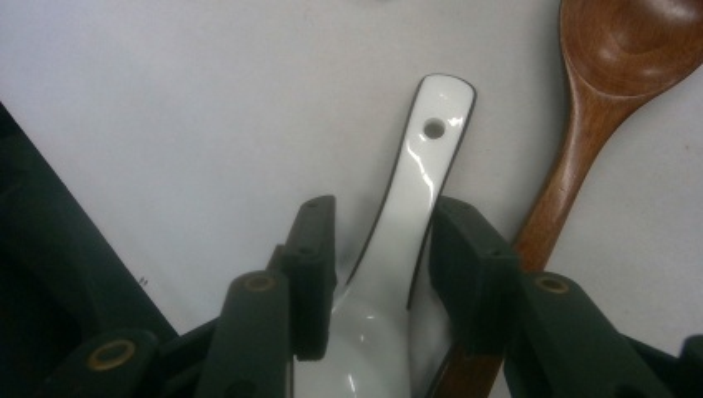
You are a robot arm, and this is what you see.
[INFO] nearest to cam (pixel (131,153)|the white ceramic spoon at (415,174)): the white ceramic spoon at (415,174)
[INFO] farther item, the brown wooden spoon at (581,141) vs pixel (501,310): the brown wooden spoon at (581,141)
[INFO] pixel (597,256) depth value: 10 cm
[INFO] camera distance difference pixel (680,226) vs pixel (314,296): 3 cm
[INFO] the brown wooden spoon at (581,141) → the white ceramic spoon at (415,174) length: 4 cm
[INFO] camera-to-pixel (234,78) distance: 12 cm
[INFO] pixel (312,106) z-depth: 12 cm
